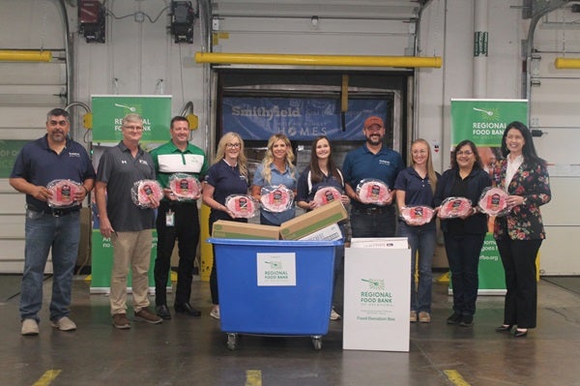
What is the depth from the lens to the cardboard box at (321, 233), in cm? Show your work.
Edge pixels: (299, 240), (337, 224)
True span parallel to the image plane ≈ 29.1 cm
Span in pixels = √((337 − 299)² + (240 − 224)²) = 41 px
Focal length ≈ 620 px
Depth = focal length × true span / span in pixels = 620 × 29.1 / 41 = 440.0 cm
